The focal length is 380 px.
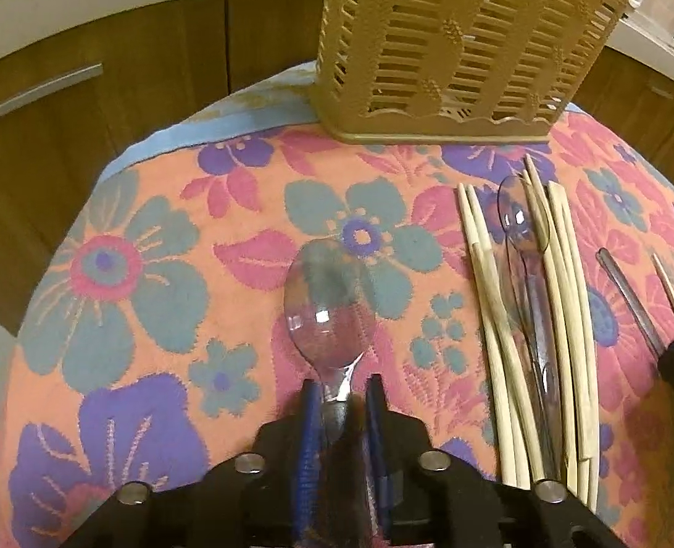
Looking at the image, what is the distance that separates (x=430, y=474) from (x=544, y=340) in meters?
0.111

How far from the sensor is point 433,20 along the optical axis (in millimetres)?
150

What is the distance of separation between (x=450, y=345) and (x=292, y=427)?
0.081m

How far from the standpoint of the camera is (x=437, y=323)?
0.502ft

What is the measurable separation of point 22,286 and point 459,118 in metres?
0.513

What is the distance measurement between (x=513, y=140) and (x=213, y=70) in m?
0.248

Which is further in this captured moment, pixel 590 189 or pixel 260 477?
pixel 590 189

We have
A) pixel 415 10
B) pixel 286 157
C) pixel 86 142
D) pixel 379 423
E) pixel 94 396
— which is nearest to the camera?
pixel 379 423

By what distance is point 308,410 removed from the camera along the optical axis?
10.1 cm

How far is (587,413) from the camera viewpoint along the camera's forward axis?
5.20 inches

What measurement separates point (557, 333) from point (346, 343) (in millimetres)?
102

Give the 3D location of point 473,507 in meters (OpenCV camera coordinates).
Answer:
(0.027, 0.045, 0.060)

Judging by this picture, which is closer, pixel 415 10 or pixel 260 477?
pixel 260 477

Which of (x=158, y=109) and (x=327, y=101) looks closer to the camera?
(x=327, y=101)

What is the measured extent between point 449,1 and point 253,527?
209mm

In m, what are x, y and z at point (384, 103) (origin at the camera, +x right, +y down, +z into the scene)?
(0.026, -0.094, 0.193)

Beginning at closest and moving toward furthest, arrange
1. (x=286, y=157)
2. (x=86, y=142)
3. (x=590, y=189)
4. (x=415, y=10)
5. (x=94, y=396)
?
(x=94, y=396)
(x=415, y=10)
(x=286, y=157)
(x=590, y=189)
(x=86, y=142)

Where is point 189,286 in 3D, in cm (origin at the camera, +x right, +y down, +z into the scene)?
(-5.9, 0.5, 14.5)

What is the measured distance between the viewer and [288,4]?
0.827 feet

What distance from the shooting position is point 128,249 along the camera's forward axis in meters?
0.150

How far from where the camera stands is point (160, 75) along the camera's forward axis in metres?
0.262

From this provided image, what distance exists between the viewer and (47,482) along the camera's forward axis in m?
0.093

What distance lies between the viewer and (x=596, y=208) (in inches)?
8.69
